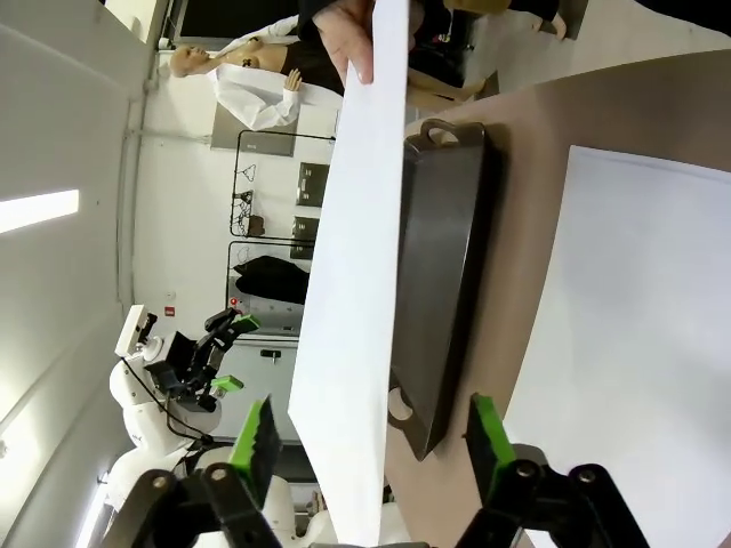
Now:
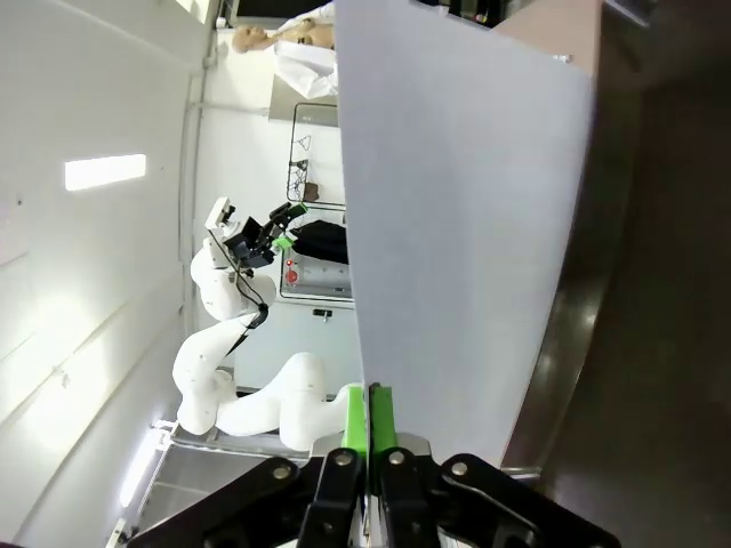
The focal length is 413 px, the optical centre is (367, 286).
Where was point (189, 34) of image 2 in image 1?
[128, 55]
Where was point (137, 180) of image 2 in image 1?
[70, 217]
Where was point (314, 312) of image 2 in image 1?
[262, 353]
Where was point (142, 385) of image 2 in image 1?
[85, 439]
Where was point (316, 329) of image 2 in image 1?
[265, 370]
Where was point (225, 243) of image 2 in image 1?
[147, 369]
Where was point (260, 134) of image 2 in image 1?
[203, 163]
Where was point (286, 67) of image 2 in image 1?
[228, 94]
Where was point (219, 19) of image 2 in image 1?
[162, 39]
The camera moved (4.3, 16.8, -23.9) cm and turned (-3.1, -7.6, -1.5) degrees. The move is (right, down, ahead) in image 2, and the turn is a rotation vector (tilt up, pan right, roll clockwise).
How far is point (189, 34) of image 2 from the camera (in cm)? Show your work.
Match in image 1: (128, 55)
Lens distortion: too large to triangulate
Estimated depth ≈ 324.1 cm
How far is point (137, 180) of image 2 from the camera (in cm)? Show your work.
Match in image 1: (70, 217)
Lens distortion: too large to triangulate
Estimated depth ≈ 295.7 cm
